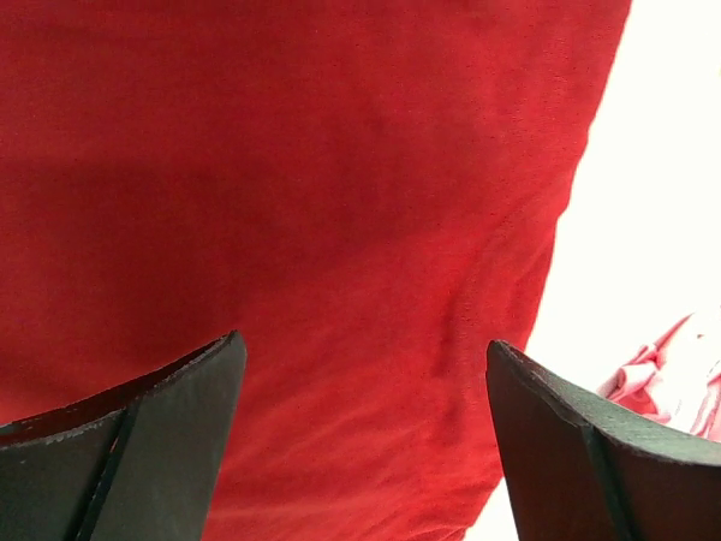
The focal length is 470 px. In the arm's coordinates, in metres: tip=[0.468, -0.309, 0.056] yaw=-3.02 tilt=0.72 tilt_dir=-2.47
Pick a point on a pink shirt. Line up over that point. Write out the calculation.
Pink shirt: pixel (679, 373)
Spot straight below the gripper: (312, 302)
Offset right in the image ≈ 0.352 m
Offset up in the image ≈ -0.188 m
Image right, in the arm's axes = (cos(yaw), sin(yaw)) = (cos(-3.02), sin(-3.02)) = (-0.993, -0.121)
Image up, in the arm's axes = (-sin(yaw), cos(yaw)) = (0.121, -0.993)
Move = offset right × image right + offset up × image up = 0.352 × (-0.993, -0.121) + (-0.188) × (0.121, -0.993) = (-0.372, 0.144) m
New position = tip + move = (0.468, -0.309) + (-0.372, 0.144) = (0.096, -0.165) m
Distance to move = √((-0.372)² + 0.144²) = 0.399 m
Already lined up (within 0.02 m)? 0.399 ≥ 0.02, so no
